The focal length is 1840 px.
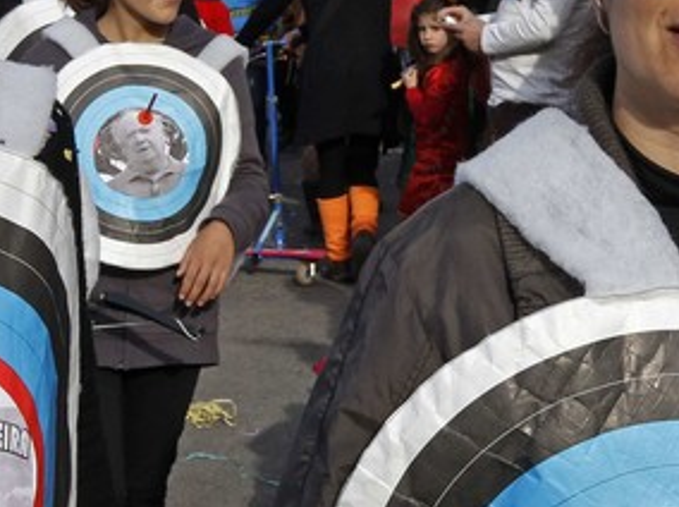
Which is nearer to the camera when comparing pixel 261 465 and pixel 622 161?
pixel 622 161

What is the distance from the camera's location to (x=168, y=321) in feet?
12.6

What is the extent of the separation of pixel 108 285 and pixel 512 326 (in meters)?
2.66

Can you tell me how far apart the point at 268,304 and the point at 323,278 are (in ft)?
2.51

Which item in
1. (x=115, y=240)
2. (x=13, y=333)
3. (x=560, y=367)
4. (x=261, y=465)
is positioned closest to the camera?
(x=560, y=367)

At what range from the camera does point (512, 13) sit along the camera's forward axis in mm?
7299

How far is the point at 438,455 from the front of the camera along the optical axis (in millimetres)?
1815

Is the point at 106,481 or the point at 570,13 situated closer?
the point at 106,481

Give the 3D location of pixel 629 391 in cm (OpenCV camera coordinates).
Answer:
(28, 13, 181)

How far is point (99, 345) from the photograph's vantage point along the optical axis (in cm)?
423

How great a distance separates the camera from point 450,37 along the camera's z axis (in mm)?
9758

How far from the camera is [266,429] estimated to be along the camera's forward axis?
7.17 metres

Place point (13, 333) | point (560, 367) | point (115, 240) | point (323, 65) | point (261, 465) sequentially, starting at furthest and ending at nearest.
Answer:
point (323, 65)
point (261, 465)
point (115, 240)
point (13, 333)
point (560, 367)

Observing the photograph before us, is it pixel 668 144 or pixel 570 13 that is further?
pixel 570 13

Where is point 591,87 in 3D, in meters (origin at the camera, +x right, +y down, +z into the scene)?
(0.28, -0.18, 2.04)

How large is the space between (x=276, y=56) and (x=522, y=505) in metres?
10.5

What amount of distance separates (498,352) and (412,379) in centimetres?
11

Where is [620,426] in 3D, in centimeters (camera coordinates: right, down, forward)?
(27, 17, 180)

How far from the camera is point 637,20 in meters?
1.97

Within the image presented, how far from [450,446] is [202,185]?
275 cm

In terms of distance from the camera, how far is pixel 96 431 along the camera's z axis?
8.82ft

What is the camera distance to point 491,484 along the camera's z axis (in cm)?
181

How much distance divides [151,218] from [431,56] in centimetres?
556
